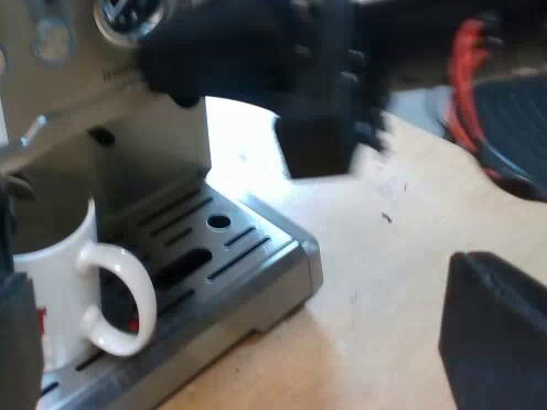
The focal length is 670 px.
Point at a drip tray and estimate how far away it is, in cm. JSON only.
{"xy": [229, 272], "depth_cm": 47.2}
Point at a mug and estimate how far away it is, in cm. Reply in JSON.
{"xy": [59, 252], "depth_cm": 35.2}
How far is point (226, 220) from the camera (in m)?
0.52
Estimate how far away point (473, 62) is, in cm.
20.0
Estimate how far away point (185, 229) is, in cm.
50.6
